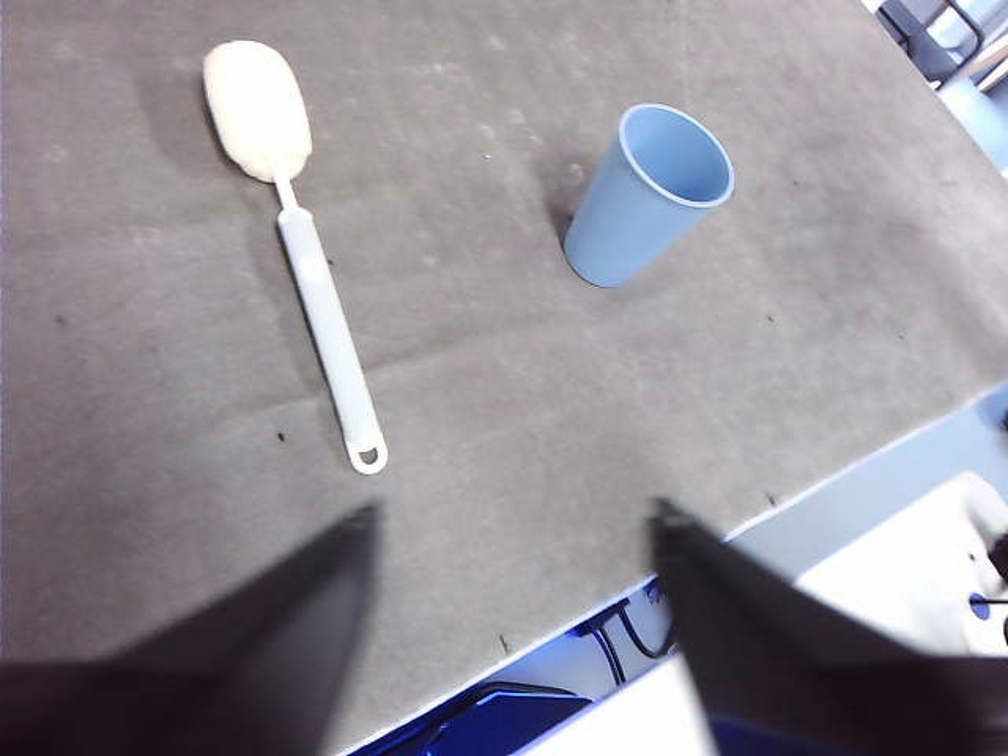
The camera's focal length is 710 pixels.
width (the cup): 69 mm
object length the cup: 122 mm
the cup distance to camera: 485 mm
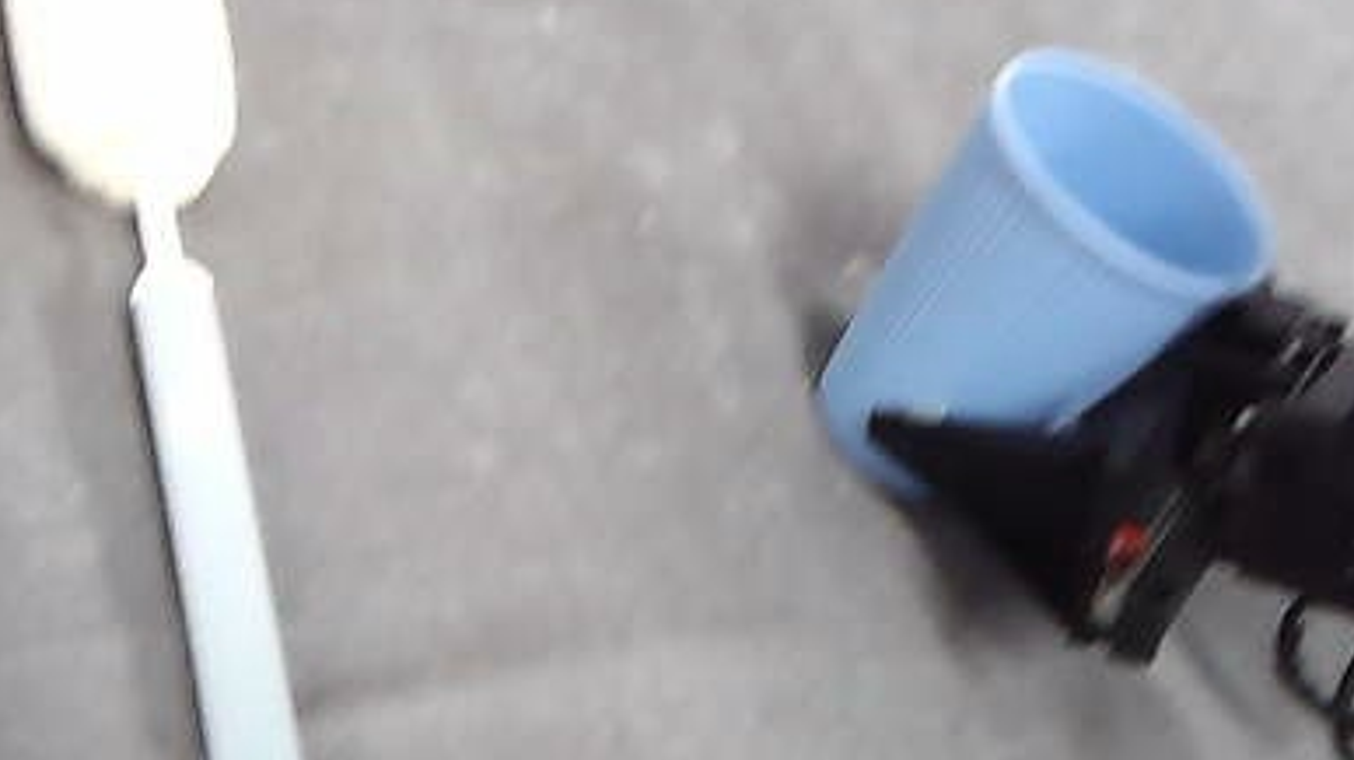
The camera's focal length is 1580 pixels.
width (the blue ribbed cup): 66 mm
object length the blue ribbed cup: 121 mm
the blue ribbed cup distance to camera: 367 mm
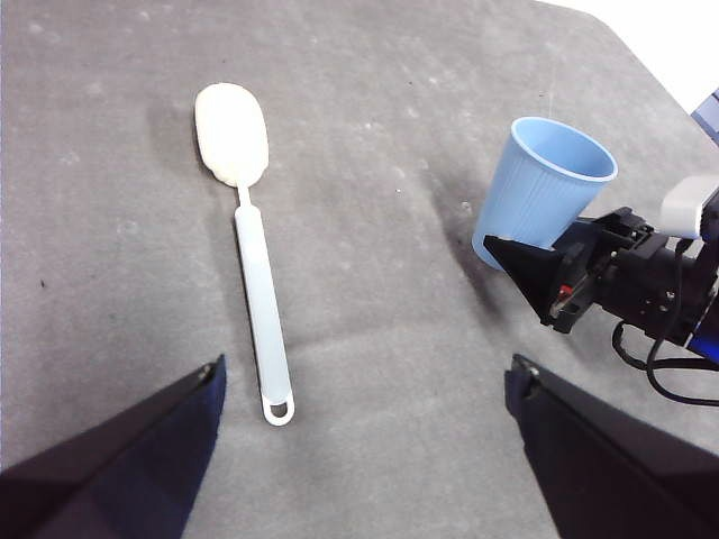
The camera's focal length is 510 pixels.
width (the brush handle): 19 mm
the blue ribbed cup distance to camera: 340 mm
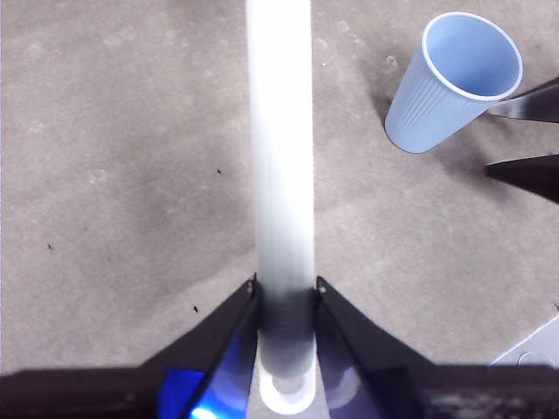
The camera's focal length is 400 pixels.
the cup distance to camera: 347 mm
